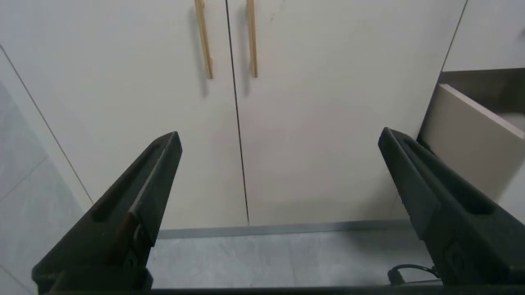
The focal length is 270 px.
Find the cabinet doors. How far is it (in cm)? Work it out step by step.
Position in the image: (329, 106)
Edges: (239, 112), (425, 112)
Size in pixels = 425 - 239 = 186 px
Physical size ≈ 40.4 cm
Depth = focal length × physical size / size in pixels = 270 × 40.4 / 186 = 58.6 cm
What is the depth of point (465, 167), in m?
0.501
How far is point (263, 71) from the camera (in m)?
0.495
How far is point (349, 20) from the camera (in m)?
0.451
